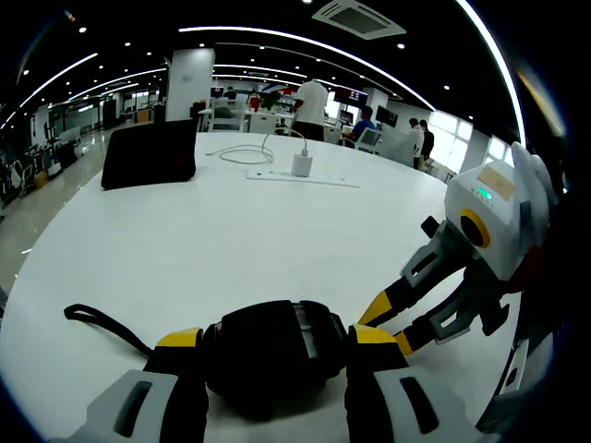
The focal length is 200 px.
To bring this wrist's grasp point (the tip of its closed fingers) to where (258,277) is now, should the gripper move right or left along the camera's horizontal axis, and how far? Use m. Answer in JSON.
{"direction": "left", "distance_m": 0.031}

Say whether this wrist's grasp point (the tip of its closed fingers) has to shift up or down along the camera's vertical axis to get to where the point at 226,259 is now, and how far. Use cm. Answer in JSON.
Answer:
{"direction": "up", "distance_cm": 3.0}

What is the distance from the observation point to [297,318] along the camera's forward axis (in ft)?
0.281

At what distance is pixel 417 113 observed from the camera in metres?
4.501

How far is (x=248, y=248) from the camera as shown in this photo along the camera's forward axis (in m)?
0.238

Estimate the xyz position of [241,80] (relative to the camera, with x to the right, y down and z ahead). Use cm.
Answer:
(-135.9, -495.8, 482.4)

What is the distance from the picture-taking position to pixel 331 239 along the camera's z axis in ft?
0.925

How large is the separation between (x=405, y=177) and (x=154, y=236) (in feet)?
3.251

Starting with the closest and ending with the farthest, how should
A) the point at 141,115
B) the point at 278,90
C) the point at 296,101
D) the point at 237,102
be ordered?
1. the point at 237,102
2. the point at 296,101
3. the point at 141,115
4. the point at 278,90

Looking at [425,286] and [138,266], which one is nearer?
[425,286]

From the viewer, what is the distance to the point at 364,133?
270.0 centimetres

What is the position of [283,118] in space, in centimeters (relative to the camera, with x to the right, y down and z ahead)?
(-1.2, -202.4, 302.1)

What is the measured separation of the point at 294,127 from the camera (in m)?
2.722

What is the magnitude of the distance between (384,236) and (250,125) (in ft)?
10.195

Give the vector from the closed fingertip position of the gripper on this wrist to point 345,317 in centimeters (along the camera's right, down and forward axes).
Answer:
(6.0, 2.6, 6.6)

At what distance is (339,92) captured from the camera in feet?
10.739

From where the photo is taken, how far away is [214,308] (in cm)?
16.7

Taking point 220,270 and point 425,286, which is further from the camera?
point 220,270

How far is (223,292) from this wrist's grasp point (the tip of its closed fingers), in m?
0.093

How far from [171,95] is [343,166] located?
18.012ft

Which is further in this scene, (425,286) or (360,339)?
(425,286)

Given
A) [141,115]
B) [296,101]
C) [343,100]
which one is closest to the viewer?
[296,101]

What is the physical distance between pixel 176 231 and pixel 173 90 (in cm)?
569.5

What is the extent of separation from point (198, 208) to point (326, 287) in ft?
0.730

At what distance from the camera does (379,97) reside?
16.316 ft

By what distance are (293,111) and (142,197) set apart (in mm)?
3118

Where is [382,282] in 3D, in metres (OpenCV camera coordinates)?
(0.128, 0.063, 0.228)
